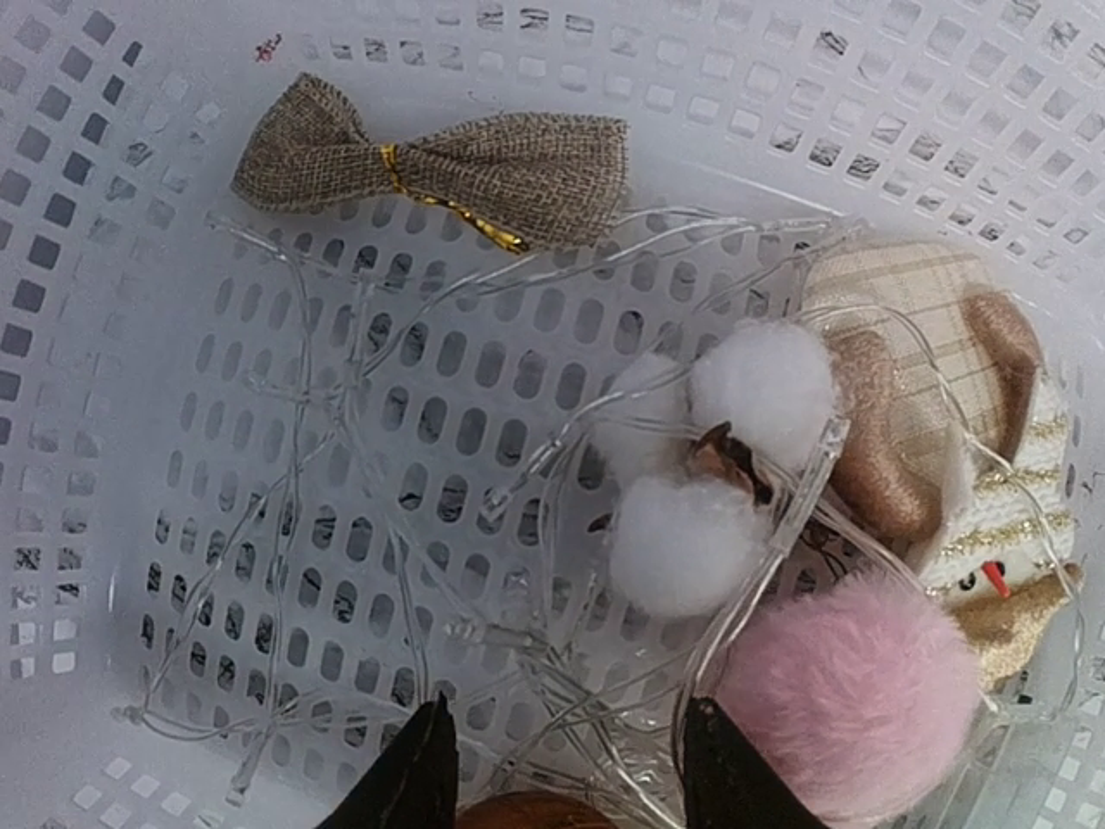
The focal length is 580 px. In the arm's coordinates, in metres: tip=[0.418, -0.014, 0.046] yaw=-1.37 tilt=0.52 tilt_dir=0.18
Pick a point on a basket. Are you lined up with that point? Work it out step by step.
Basket: at (941, 116)
Where the gripper would land: (568, 669)
Offset right in the image: about 0.085 m
Offset up in the image: about 0.121 m
Image right, in the arm's axes = (cos(yaw), sin(yaw)) = (cos(-1.37), sin(-1.37)) = (0.199, -0.980)
Image up, in the arm's axes = (-sin(yaw), cos(yaw)) = (0.980, 0.199)
Move = offset right * image right + offset up * image up = 0.085 * (0.199, -0.980) + 0.121 * (0.980, 0.199) = (0.135, -0.059) m
Target = tip + move = (0.418, -0.014) + (0.135, -0.059) = (0.553, -0.073) m
Length of the move = sqrt(0.135^2 + (-0.059)^2) = 0.147 m
Lined up (within 0.02 m)? 0.147 >= 0.02, so no
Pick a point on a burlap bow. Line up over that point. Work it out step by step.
Burlap bow: at (539, 180)
Where the gripper would land: (568, 669)
Offset right in the image: about -0.004 m
Offset up in the image: about 0.110 m
Image right, in the arm's axes = (cos(yaw), sin(yaw)) = (cos(-1.37), sin(-1.37)) = (0.199, -0.980)
Image up, in the arm's axes = (-sin(yaw), cos(yaw)) = (0.980, 0.199)
Move = offset right * image right + offset up * image up = -0.004 * (0.199, -0.980) + 0.110 * (0.980, 0.199) = (0.107, 0.026) m
Target = tip + move = (0.418, -0.014) + (0.107, 0.026) = (0.525, 0.012) m
Length of the move = sqrt(0.107^2 + 0.026^2) = 0.110 m
Lined up before moving (within 0.02 m)? 0.110 >= 0.02, so no
